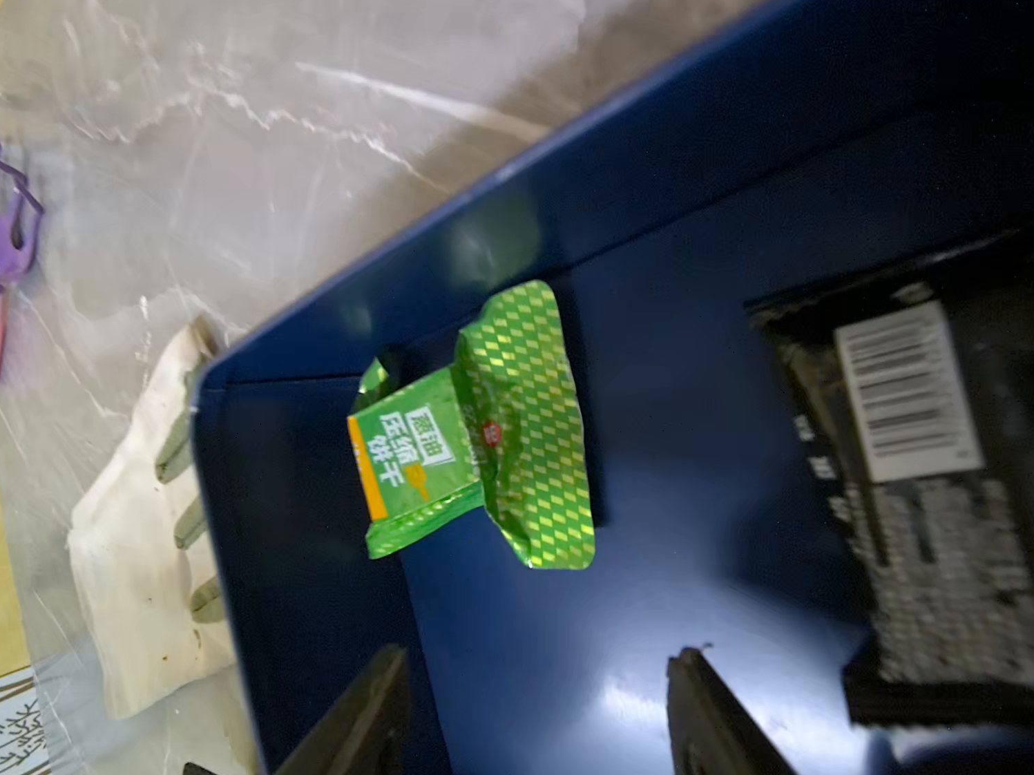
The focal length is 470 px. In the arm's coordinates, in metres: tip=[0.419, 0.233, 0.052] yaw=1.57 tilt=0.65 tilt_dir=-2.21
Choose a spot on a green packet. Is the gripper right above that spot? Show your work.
Green packet: at (467, 441)
Where the gripper would land: (601, 590)
Error right in the image ≈ -0.029 m
Error up in the image ≈ 0.039 m
Image right, in the arm's axes = (cos(yaw), sin(yaw)) = (cos(1.57), sin(1.57)) = (0.001, 1.000)
Image up, in the arm's axes = (-sin(yaw), cos(yaw)) = (-1.000, 0.001)
Move = error right × image right + error up × image up = -0.029 × (0.001, 1.000) + 0.039 × (-1.000, 0.001) = (-0.039, -0.029) m
New position = tip + move = (0.419, 0.233) + (-0.039, -0.029) = (0.380, 0.204) m
Length of the move = √((-0.039)² + (-0.029)²) = 0.049 m
Lined up (within 0.02 m)? 0.049 ≥ 0.02, so no
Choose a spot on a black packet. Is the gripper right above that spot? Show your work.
Black packet: at (979, 371)
Where the gripper would land: (601, 590)
Error right in the image ≈ 0.070 m
Error up in the image ≈ 0.057 m
Image right, in the arm's axes = (cos(yaw), sin(yaw)) = (cos(1.57), sin(1.57)) = (0.001, 1.000)
Image up, in the arm's axes = (-sin(yaw), cos(yaw)) = (-1.000, 0.001)
Move = error right × image right + error up × image up = 0.070 × (0.001, 1.000) + 0.057 × (-1.000, 0.001) = (-0.057, 0.070) m
New position = tip + move = (0.419, 0.233) + (-0.057, 0.070) = (0.362, 0.303) m
Length of the move = √((-0.057)² + 0.070²) = 0.090 m
Lined up (within 0.02 m)? 0.090 ≥ 0.02, so no
